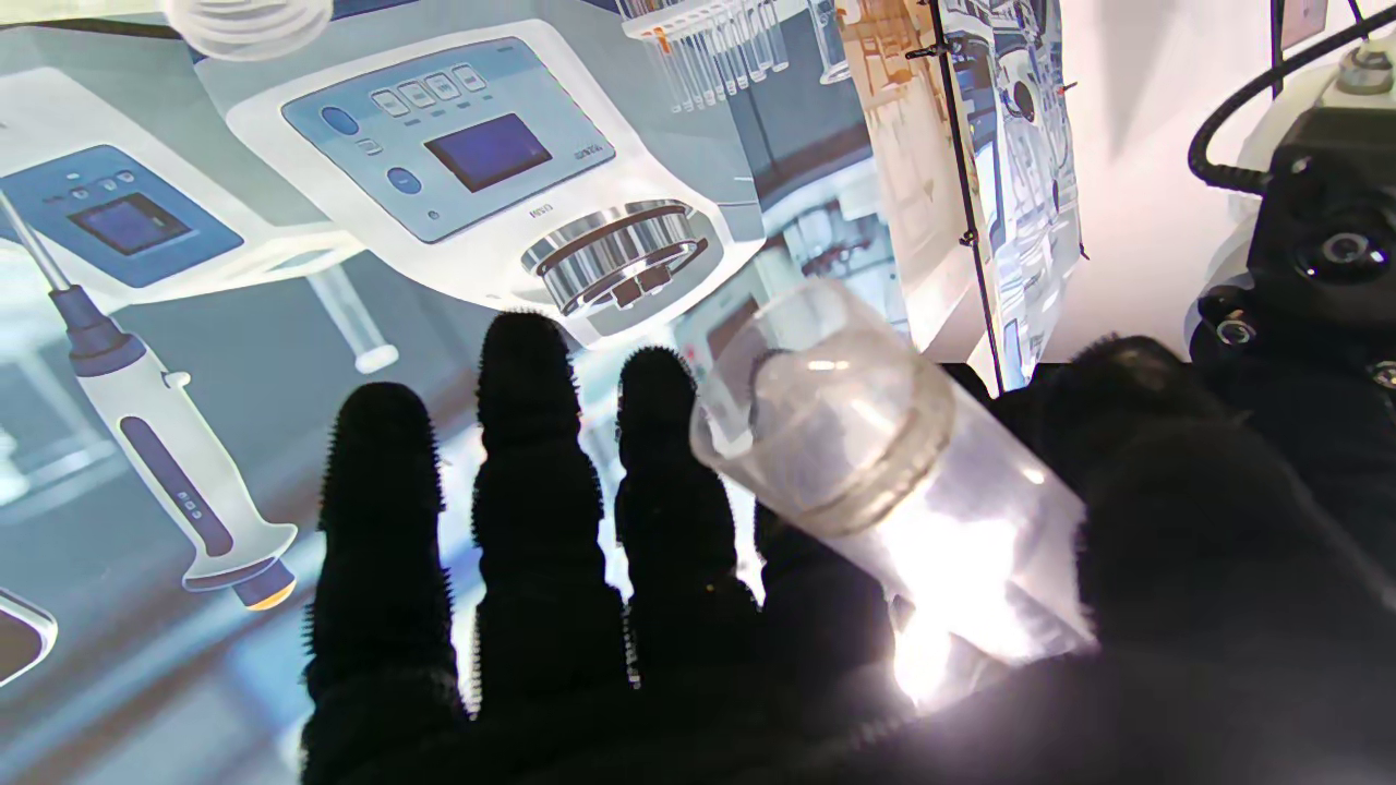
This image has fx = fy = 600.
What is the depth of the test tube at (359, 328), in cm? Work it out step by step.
Actual size ≈ 9.8 cm
Edge pixels: (327, 269), (381, 367)
Size in the image = √((381 - 327)² + (367 - 269)²) = 112 px
Distance = focal length × actual size / size in the image = 600 × 9.8 / 112 = 52.5 cm
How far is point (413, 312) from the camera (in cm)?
58.2
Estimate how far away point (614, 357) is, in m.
0.77
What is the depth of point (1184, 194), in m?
3.14
